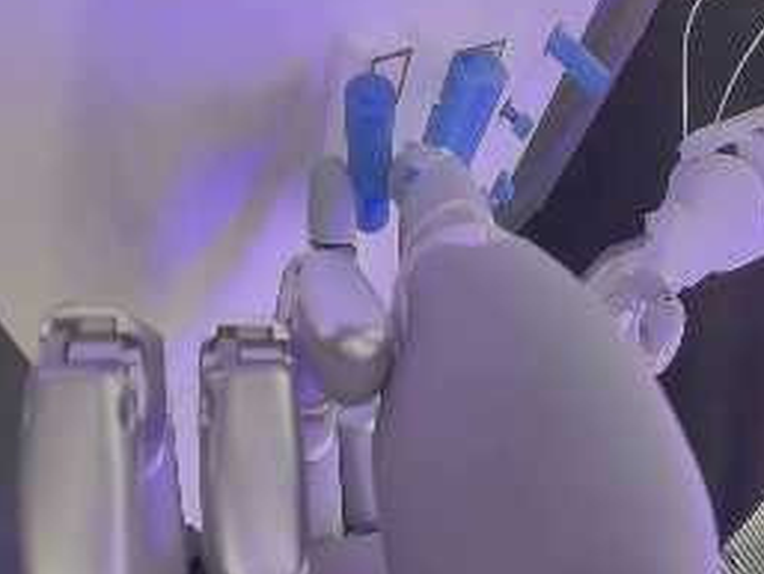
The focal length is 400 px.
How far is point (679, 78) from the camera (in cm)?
60.6
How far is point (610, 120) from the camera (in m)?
0.720
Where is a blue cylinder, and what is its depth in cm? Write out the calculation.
Position in the image: (477, 78)
Opposite edges: (441, 92), (491, 112)
Size in pixels = √((491 − 441)² + (112 − 92)²) = 54 px
Real size ≈ 2.1 cm
Distance from the camera = focal length × real size ÷ size in pixels = 400 × 2.1 ÷ 54 = 15.6 cm
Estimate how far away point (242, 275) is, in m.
0.155
